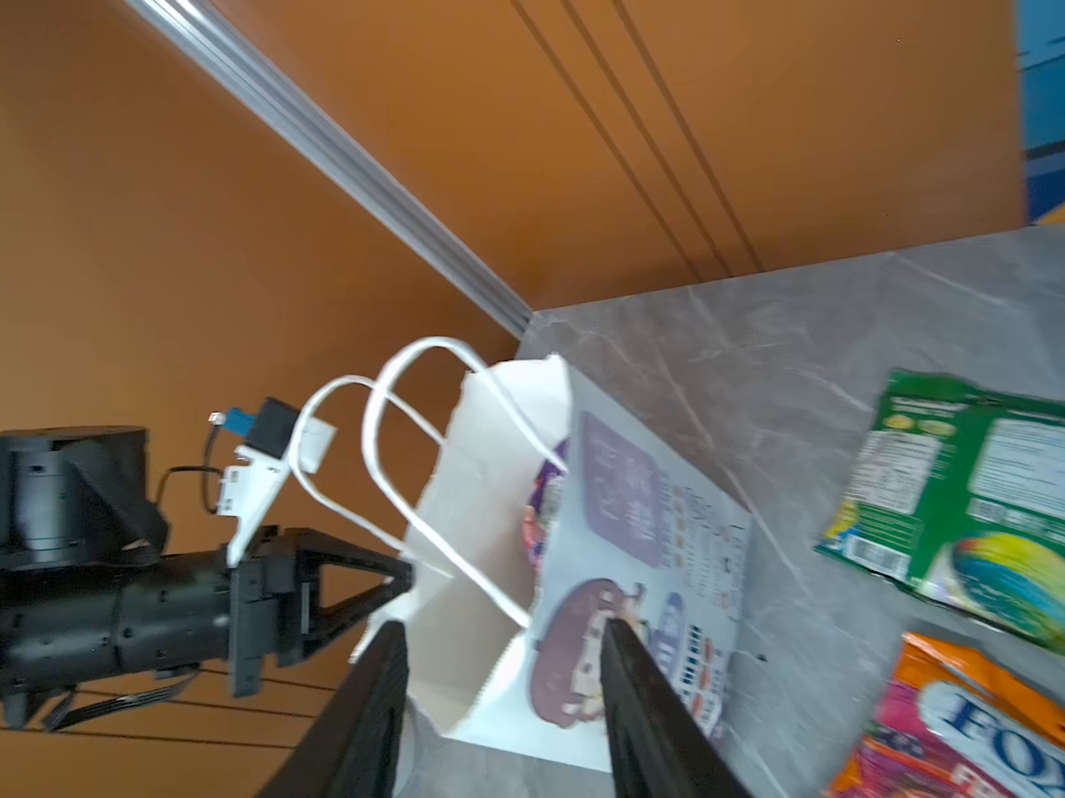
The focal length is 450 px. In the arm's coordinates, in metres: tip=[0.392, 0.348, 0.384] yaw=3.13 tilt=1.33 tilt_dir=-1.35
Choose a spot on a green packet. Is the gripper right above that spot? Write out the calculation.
Green packet: pixel (990, 480)
Going straight down, the gripper lands at: (876, 772)
Offset right in the image ≈ 0.136 m
Offset up in the image ≈ 0.133 m
Image right, in the arm's axes = (cos(yaw), sin(yaw)) = (cos(3.13), sin(3.13)) = (-1.000, 0.012)
Image up, in the arm's axes = (-sin(yaw), cos(yaw)) = (-0.012, -1.000)
Move = offset right · image right + offset up · image up = 0.136 · (-1.000, 0.012) + 0.133 · (-0.012, -1.000) = (-0.138, -0.131) m
Target = tip + move = (0.392, 0.348) + (-0.138, -0.131) = (0.254, 0.217) m
Distance to move = √((-0.138)² + (-0.131)²) = 0.190 m
Lined up (within 0.02 m)? 0.190 ≥ 0.02, so no
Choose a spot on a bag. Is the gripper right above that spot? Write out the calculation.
Bag: pixel (647, 536)
Going straight down, the gripper lands at: (876, 772)
Offset right in the image ≈ -0.038 m
Offset up in the image ≈ 0.100 m
Image right, in the arm's axes = (cos(yaw), sin(yaw)) = (cos(3.13), sin(3.13)) = (-1.000, 0.012)
Image up, in the arm's axes = (-sin(yaw), cos(yaw)) = (-0.012, -1.000)
Move = offset right · image right + offset up · image up = -0.038 · (-1.000, 0.012) + 0.100 · (-0.012, -1.000) = (0.037, -0.100) m
Target = tip + move = (0.392, 0.348) + (0.037, -0.100) = (0.429, 0.248) m
Distance to move = √(0.037² + (-0.100)²) = 0.107 m
Lined up (within 0.02 m)? 0.107 ≥ 0.02, so no
